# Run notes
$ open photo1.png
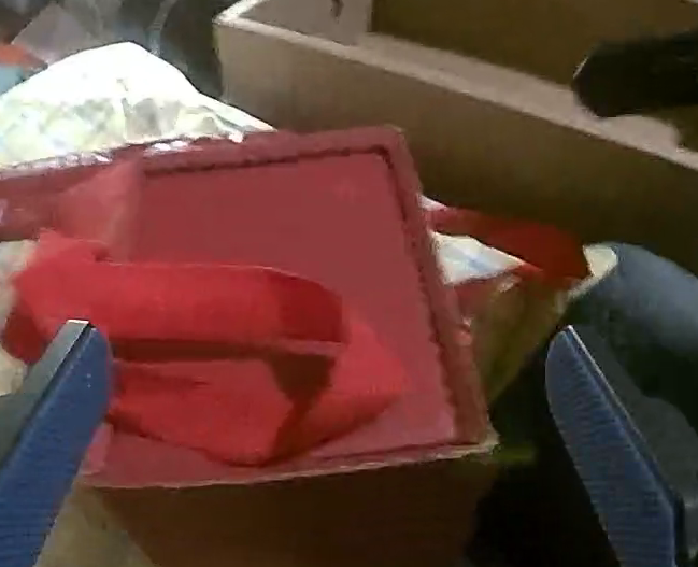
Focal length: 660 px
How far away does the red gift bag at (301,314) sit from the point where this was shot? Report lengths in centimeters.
about 20.3 centimeters
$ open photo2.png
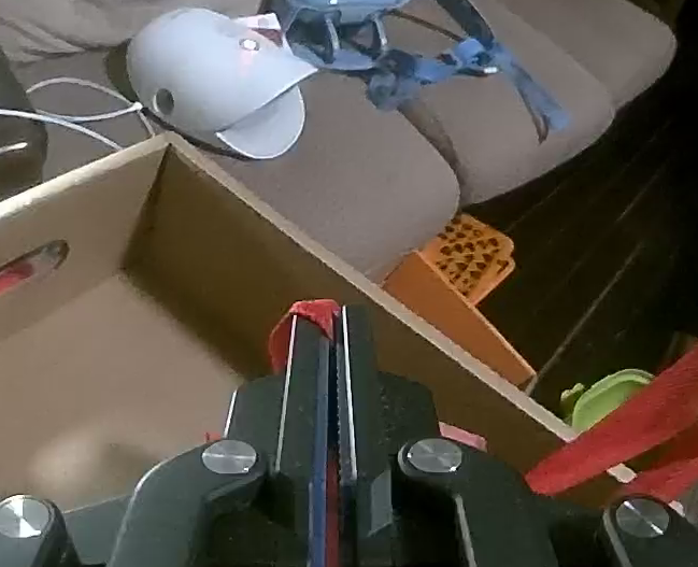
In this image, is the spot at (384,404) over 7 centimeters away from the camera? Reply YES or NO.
YES
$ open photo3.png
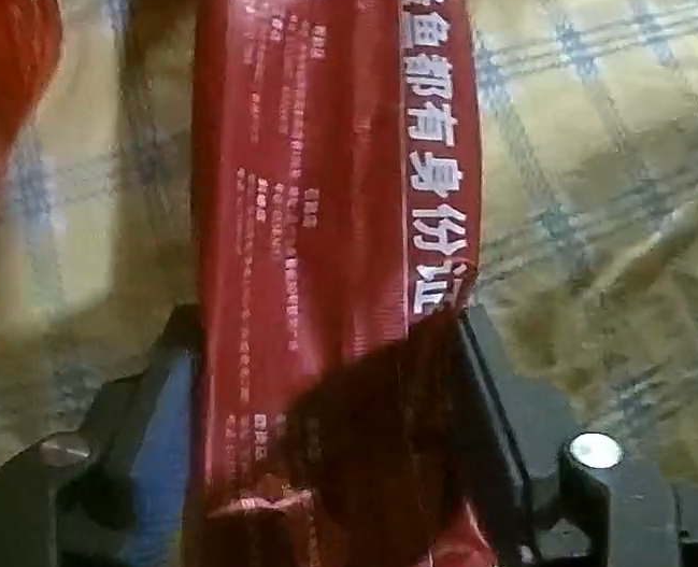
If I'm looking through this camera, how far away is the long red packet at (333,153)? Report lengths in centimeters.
about 11.9 centimeters
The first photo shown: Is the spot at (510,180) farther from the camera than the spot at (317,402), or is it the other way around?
the spot at (510,180)
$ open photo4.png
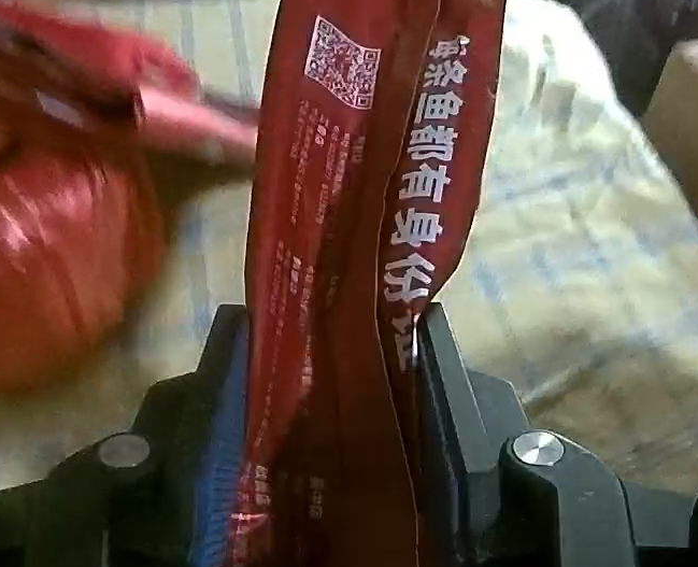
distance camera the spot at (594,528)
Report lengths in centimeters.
about 6.9 centimeters
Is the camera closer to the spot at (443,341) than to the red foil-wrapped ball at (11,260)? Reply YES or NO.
YES
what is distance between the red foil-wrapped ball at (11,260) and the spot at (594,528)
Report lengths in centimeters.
about 16.2 centimeters
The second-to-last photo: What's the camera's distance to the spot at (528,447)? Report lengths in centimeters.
about 8.5 centimeters
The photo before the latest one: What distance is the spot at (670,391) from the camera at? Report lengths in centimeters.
about 14.6 centimeters
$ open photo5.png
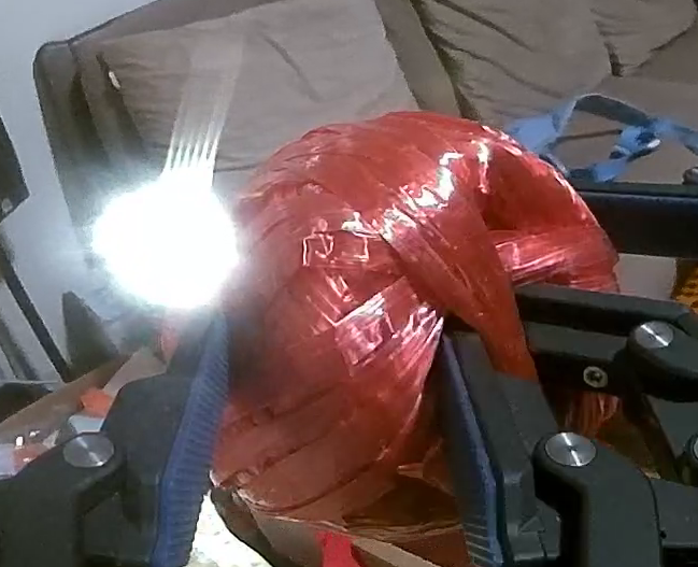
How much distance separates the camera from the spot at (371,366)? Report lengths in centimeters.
about 10.4 centimeters
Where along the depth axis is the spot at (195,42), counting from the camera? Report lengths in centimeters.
about 101.8 centimeters
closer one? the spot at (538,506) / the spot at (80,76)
the spot at (538,506)
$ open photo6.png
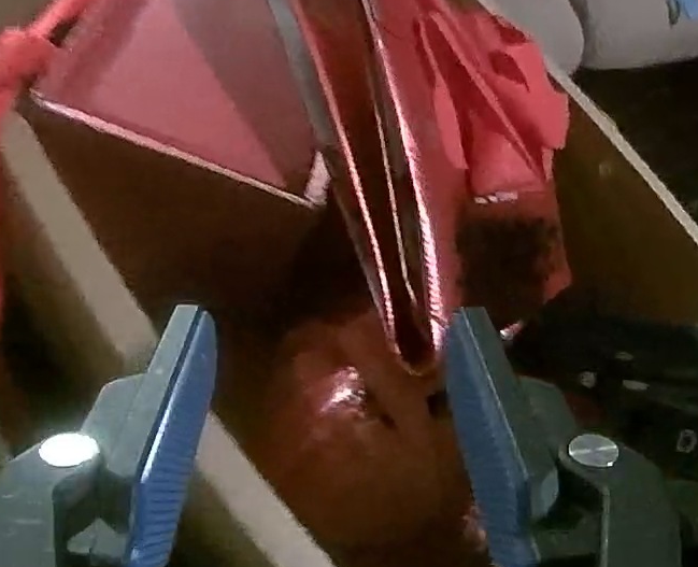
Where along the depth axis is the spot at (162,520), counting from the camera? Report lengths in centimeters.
about 8.3 centimeters
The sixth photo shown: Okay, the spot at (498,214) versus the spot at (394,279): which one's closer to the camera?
the spot at (394,279)
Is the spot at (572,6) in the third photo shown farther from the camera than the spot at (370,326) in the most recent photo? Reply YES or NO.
NO
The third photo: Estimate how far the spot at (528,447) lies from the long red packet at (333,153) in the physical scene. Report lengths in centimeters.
about 6.3 centimeters
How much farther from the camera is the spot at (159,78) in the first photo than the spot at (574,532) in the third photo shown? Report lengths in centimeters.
41.3 centimeters
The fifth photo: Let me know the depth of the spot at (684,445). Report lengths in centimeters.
about 8.9 centimeters
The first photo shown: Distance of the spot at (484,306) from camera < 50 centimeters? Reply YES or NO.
YES
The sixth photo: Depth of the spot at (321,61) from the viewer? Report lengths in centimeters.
about 18.2 centimeters
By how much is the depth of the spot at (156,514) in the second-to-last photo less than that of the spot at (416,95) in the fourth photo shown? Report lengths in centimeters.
4.6 centimeters
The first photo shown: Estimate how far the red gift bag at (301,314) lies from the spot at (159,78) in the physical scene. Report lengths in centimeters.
about 35.8 centimeters
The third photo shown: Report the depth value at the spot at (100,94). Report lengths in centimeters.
about 14.7 centimeters
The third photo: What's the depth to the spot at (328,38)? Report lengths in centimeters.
about 12.1 centimeters
